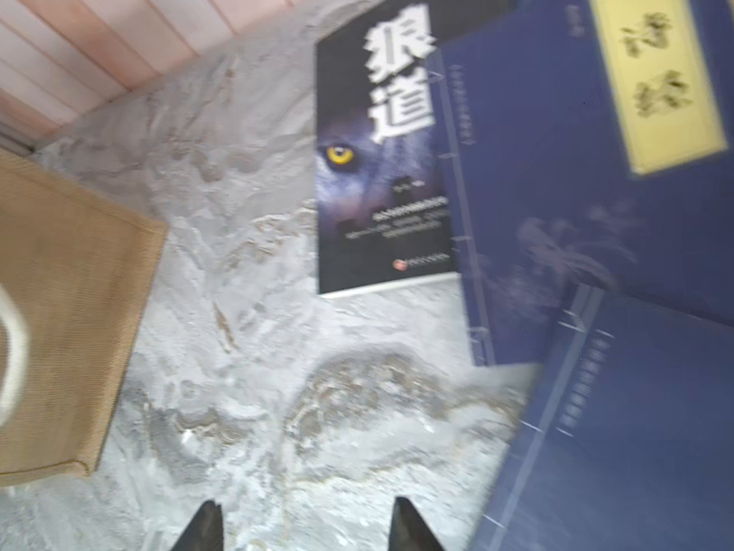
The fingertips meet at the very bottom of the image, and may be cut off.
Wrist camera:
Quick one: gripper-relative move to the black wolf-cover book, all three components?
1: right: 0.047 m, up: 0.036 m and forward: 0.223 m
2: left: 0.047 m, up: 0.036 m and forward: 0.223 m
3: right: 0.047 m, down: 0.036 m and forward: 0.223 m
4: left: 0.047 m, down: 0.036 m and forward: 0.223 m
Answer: 1
